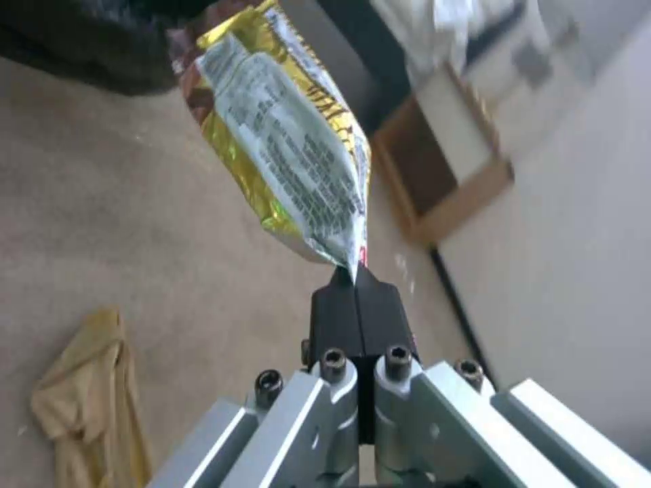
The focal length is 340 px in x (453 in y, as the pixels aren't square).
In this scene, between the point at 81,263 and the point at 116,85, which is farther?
the point at 116,85

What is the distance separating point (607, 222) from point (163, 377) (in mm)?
1538

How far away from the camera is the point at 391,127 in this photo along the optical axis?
1.50 m

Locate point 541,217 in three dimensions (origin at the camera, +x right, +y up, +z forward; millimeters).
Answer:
(900, 70, 1380)

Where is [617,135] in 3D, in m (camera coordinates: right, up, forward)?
(1.115, 0.300, 1.263)

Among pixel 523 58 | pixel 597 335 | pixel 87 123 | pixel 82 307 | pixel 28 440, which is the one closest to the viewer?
pixel 28 440

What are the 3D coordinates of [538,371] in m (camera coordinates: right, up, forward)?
(0.855, -0.394, 1.327)

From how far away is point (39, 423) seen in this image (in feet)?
0.92

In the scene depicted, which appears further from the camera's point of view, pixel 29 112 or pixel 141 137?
pixel 141 137

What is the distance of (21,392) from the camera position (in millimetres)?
279

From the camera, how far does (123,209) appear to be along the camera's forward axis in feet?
1.41

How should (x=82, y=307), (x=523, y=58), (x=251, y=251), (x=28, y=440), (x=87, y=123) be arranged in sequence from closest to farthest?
1. (x=28, y=440)
2. (x=82, y=307)
3. (x=87, y=123)
4. (x=251, y=251)
5. (x=523, y=58)

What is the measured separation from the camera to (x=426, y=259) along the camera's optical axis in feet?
5.01

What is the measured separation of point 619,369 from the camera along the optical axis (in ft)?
3.89

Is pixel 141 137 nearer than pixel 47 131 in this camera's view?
No

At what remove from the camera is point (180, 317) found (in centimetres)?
42.6

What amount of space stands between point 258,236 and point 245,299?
0.12m

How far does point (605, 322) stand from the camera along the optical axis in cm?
122.3

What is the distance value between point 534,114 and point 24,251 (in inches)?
66.65

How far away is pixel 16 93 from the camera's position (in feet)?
1.27

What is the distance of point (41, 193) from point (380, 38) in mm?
1153

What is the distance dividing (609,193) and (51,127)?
165.4 centimetres

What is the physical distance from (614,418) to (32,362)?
5.297 ft
